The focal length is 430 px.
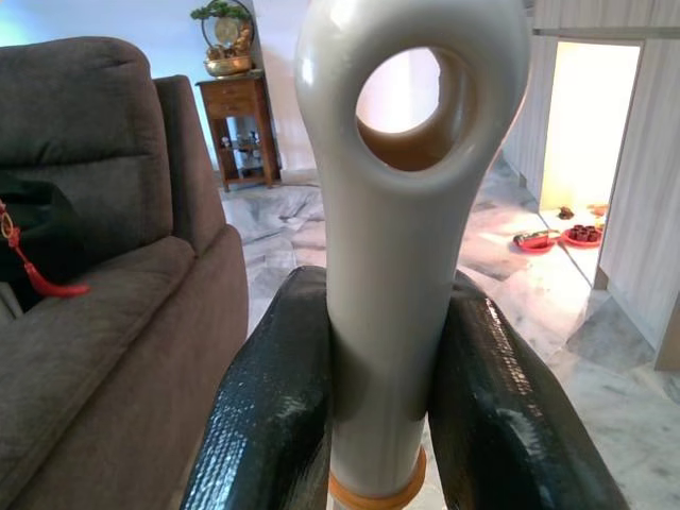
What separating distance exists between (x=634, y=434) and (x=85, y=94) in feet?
4.449

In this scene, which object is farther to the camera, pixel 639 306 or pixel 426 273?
pixel 639 306

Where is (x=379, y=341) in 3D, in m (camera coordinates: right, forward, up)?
(0.006, 0.069, -0.014)

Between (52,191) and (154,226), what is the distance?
0.183 metres

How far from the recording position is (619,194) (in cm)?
130.2

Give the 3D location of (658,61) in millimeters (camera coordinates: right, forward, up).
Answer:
(781, 1085, 477)

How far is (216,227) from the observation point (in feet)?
3.495

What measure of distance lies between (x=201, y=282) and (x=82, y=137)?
36.1cm

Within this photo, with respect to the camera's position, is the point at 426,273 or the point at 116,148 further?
the point at 116,148

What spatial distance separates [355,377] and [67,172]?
95.6 centimetres

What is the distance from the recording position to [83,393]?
59.2cm

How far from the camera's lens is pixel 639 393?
1081 mm

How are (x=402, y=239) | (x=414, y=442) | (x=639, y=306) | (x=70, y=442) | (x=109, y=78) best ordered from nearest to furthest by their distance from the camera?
(x=402, y=239) → (x=414, y=442) → (x=70, y=442) → (x=109, y=78) → (x=639, y=306)

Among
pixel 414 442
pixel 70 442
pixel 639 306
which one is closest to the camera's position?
pixel 414 442

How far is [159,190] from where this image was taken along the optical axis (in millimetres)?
885

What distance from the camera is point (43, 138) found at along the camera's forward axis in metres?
0.830

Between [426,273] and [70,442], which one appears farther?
[70,442]

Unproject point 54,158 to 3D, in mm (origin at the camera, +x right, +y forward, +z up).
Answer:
(-567, 844, 183)

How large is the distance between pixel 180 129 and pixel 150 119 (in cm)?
8.8

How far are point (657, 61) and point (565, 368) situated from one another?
819 millimetres

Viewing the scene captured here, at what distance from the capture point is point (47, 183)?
0.781 metres

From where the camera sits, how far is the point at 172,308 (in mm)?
841

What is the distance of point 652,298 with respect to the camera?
115.3 centimetres
